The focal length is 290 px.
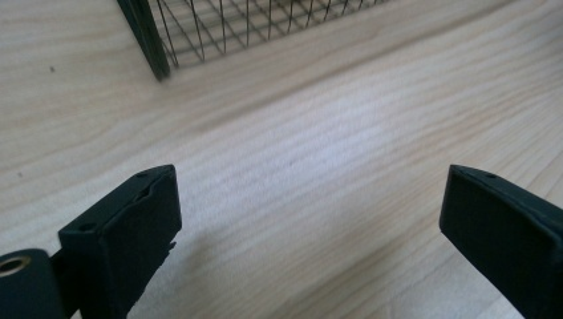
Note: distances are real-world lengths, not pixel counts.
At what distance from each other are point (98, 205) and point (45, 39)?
5.68 inches

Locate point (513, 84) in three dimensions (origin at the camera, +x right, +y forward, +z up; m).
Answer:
(0.134, 0.166, 0.044)

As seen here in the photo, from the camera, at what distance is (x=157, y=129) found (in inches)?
5.20

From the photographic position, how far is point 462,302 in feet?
0.349

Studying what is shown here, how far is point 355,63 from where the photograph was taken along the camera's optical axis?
0.536 feet

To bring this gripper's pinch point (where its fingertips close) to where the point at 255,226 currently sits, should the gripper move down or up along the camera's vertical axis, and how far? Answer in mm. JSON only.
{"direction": "down", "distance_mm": 19}

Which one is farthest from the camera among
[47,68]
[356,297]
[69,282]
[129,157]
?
[47,68]

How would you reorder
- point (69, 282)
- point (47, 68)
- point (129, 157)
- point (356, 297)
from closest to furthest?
point (69, 282)
point (356, 297)
point (129, 157)
point (47, 68)

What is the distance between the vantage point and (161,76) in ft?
0.477

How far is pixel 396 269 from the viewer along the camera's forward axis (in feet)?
0.362

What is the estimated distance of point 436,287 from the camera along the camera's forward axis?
10.8cm

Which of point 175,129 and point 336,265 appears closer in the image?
point 336,265

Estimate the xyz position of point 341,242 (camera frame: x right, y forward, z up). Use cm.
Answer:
(2.4, 11.4, -3.3)

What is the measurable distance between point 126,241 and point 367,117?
119mm

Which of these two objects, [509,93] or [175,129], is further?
[509,93]

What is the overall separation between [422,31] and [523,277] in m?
0.165

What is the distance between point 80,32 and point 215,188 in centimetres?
12.4

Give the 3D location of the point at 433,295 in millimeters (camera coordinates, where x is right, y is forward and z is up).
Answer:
(57, 107, -51)

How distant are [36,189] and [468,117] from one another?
0.664 feet

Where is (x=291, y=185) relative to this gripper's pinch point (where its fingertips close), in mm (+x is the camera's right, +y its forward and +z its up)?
(-5, 10, -4)

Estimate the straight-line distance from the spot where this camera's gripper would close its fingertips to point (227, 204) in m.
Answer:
0.034

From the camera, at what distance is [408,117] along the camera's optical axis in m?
0.147

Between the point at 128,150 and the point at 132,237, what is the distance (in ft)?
0.235

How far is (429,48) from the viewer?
0.573 feet

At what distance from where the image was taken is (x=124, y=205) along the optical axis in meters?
0.065

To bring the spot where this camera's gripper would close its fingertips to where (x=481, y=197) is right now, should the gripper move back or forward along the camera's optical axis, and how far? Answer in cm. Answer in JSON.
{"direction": "back", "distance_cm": 4.0}

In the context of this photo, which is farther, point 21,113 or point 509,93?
point 509,93
